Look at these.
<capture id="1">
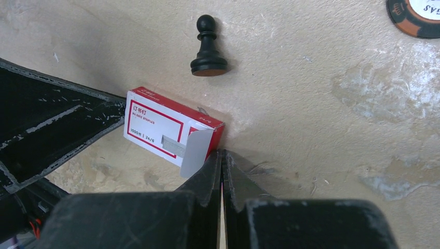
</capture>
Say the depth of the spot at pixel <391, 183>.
4.6 inches
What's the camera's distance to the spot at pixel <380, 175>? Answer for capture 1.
4.7 inches
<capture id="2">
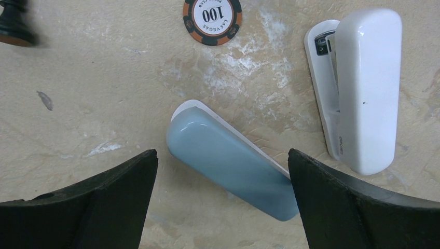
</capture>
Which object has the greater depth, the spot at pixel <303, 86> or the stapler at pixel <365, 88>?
the spot at pixel <303, 86>
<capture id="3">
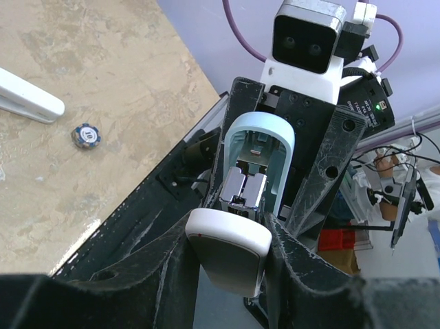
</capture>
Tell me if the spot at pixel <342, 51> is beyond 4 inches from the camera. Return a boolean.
true
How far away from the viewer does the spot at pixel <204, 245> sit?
4.0 inches
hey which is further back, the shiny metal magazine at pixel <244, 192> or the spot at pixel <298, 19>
the spot at pixel <298, 19>
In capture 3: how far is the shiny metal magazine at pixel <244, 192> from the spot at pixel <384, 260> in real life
135.6 inches
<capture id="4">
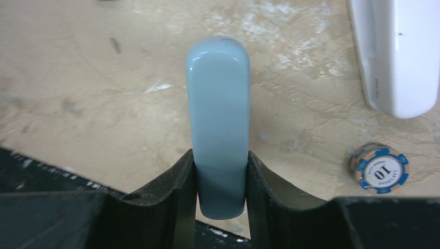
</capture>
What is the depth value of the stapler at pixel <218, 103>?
3.9 inches
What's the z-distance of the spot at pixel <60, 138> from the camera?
8.8 inches
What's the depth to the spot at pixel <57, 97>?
8.4 inches
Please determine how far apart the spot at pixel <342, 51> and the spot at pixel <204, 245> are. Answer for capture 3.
6.4 inches
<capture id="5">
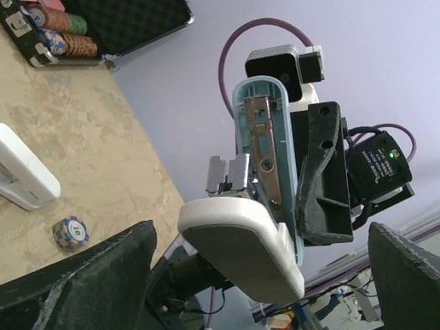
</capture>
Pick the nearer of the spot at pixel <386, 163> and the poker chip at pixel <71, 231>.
the spot at pixel <386, 163>
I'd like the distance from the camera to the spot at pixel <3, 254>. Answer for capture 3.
15.1 inches
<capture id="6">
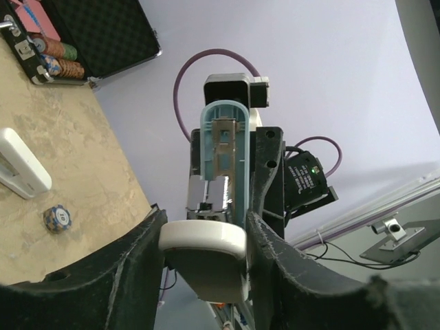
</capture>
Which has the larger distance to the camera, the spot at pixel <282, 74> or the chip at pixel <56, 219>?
the spot at pixel <282, 74>
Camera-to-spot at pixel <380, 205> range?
35.3 inches
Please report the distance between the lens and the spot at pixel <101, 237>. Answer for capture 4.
1.5 inches
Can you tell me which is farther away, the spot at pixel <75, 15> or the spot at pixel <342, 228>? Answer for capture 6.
the spot at pixel <342, 228>
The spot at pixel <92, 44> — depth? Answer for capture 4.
7.7 inches
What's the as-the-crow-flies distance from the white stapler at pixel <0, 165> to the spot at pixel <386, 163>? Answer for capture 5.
14.9 inches
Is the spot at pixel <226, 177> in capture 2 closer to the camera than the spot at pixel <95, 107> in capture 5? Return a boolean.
true
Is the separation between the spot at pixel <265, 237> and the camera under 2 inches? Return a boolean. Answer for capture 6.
false
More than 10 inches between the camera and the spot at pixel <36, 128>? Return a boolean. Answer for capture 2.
false
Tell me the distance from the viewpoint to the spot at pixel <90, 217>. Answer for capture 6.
21.6 inches
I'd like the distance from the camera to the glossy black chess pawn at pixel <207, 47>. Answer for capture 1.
4.9 inches
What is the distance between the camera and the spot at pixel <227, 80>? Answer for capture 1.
5.4 inches
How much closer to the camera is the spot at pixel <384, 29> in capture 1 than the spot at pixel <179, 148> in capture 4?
4.4 inches
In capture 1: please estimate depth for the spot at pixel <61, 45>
7.3 inches
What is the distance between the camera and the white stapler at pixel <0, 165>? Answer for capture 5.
16.0 inches
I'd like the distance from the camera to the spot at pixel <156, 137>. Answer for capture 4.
8.3 inches
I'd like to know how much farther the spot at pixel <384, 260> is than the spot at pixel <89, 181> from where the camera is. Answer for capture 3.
95.5 inches
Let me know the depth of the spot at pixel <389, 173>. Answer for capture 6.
36.1 inches
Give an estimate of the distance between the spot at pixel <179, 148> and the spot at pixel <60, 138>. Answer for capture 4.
4.9 inches
